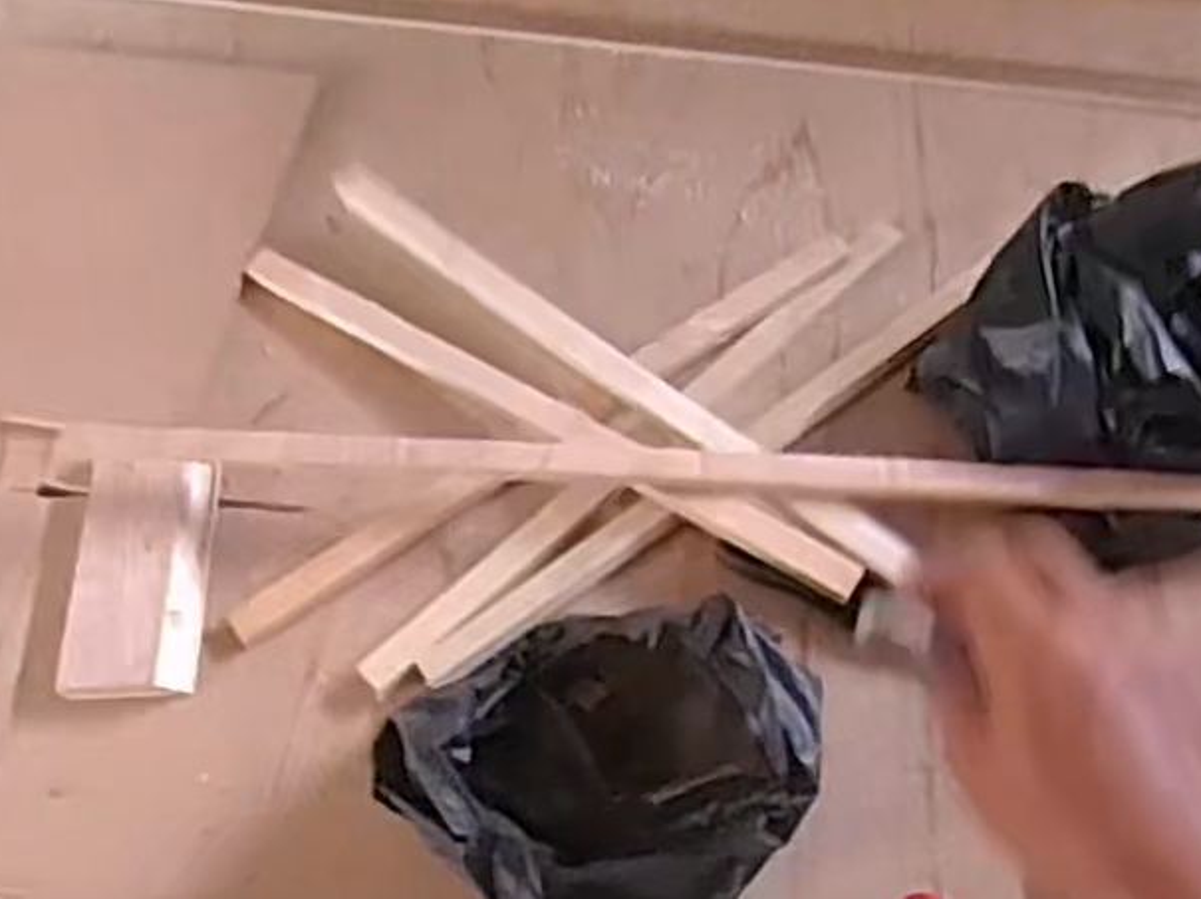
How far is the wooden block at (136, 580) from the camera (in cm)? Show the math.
Edges: (151, 460), (124, 699)
True size ≈ 13.7 cm
Size in the image = √((151 − 124)² + (699 − 460)²) = 241 px
Focal length ≈ 1240 px
Depth = focal length × true size / size in the image = 1240 × 13.7 / 241 = 70.5 cm
